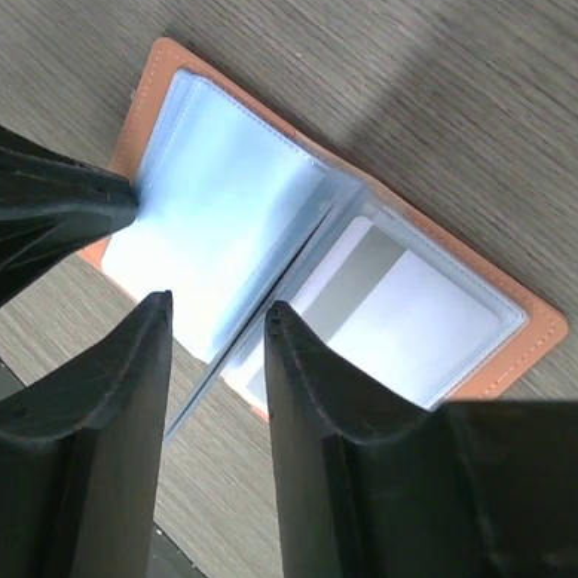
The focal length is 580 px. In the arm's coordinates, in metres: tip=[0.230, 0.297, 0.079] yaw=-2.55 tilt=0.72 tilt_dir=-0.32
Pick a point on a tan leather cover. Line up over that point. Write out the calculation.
Tan leather cover: at (546, 327)
Where the gripper would land: (296, 247)
Gap right in the image ≈ 0.078 m
Gap up in the image ≈ -0.014 m
Image right, in the arm's axes = (cos(yaw), sin(yaw)) = (cos(-2.55), sin(-2.55)) = (-0.830, -0.558)
Image up, in the arm's axes = (-sin(yaw), cos(yaw)) = (0.558, -0.830)
Move = gap right × image right + gap up × image up = 0.078 × (-0.830, -0.558) + (-0.014) × (0.558, -0.830) = (-0.073, -0.032) m
New position = tip + move = (0.230, 0.297) + (-0.073, -0.032) = (0.157, 0.265) m
Distance to move = √((-0.073)² + (-0.032)²) = 0.080 m
Lined up before the move (within 0.02 m)? 0.080 ≥ 0.02, so no
